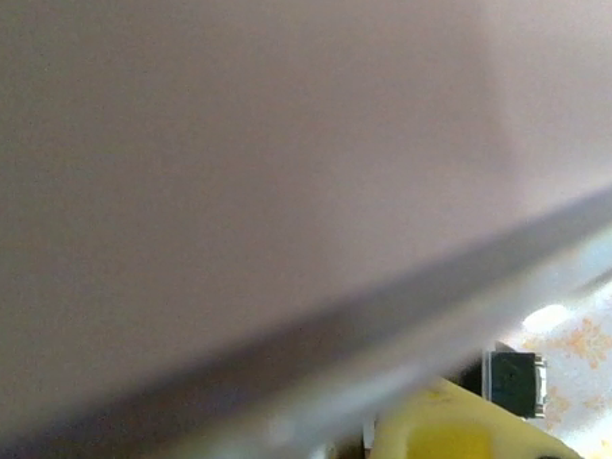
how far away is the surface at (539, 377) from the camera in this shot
196 mm
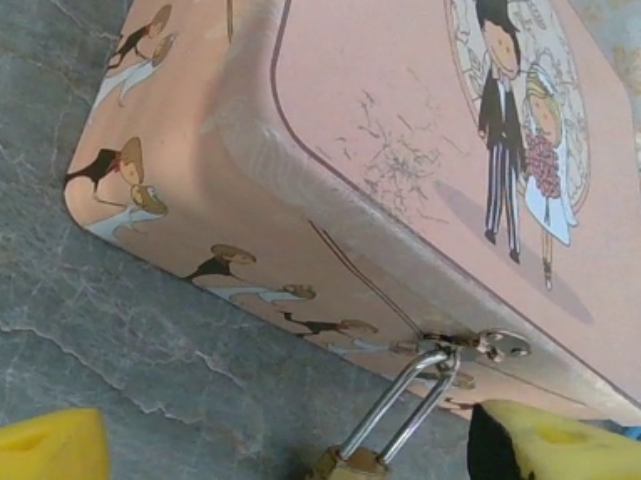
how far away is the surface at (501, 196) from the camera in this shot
207 mm
